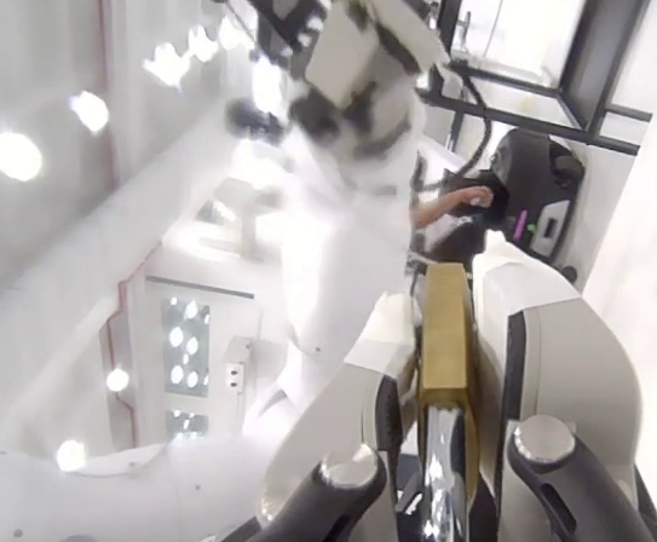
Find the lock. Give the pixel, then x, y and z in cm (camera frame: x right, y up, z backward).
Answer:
[443,346], at (2.2, -1.5, -11.1)

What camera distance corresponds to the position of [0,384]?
14.713ft

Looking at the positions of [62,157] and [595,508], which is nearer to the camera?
[595,508]

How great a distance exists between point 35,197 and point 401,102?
16.563 feet

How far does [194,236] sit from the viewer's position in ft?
17.879

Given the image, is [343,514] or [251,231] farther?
[251,231]

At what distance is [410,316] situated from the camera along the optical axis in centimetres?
11.7

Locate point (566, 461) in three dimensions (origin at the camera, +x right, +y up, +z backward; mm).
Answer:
(33, -27, -75)

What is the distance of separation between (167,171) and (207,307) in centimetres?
121.1

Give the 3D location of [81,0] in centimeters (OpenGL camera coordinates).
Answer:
(-173.4, 192.5, -473.9)

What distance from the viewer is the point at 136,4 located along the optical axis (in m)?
4.997

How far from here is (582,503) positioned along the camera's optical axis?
69 mm

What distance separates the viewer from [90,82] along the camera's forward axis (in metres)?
5.003

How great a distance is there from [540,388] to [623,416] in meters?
0.015

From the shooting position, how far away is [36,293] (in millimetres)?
4837

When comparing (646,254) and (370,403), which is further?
(646,254)

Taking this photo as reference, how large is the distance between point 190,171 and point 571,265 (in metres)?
4.039

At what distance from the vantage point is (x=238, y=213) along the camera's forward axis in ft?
18.093
